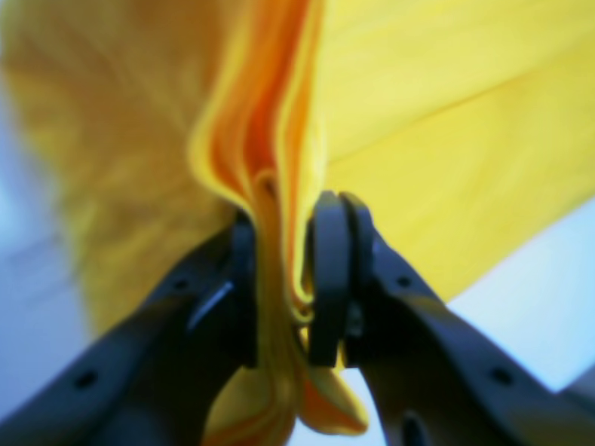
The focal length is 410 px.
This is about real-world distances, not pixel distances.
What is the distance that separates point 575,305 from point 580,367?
1.48 inches

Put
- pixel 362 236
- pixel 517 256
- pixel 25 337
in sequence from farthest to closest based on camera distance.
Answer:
pixel 517 256 > pixel 25 337 > pixel 362 236

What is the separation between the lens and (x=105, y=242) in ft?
0.536

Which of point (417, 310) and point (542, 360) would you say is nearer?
point (417, 310)

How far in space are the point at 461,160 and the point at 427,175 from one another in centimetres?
2.0

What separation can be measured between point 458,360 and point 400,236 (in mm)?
135

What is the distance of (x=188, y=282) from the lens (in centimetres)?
8.6

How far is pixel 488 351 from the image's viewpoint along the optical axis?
6.4 cm

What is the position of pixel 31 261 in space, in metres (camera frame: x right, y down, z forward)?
(-0.110, 0.016, 0.168)

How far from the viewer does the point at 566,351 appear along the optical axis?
9.38 inches

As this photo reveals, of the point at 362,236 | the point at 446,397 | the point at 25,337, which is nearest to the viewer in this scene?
the point at 446,397

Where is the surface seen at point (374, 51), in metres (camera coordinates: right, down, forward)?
(0.038, -0.084, 0.204)

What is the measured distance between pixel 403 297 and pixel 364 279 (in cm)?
1.2

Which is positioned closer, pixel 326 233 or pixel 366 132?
pixel 326 233

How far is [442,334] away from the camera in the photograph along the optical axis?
0.067 metres

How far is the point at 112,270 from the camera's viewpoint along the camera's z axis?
16.4 centimetres

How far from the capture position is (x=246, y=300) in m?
0.090

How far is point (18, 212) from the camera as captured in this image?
0.169 m

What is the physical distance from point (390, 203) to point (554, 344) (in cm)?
14.2

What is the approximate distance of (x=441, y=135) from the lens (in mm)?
203

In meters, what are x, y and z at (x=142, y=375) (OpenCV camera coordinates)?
(-0.023, 0.023, 0.061)

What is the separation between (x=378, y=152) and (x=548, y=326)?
0.490 ft
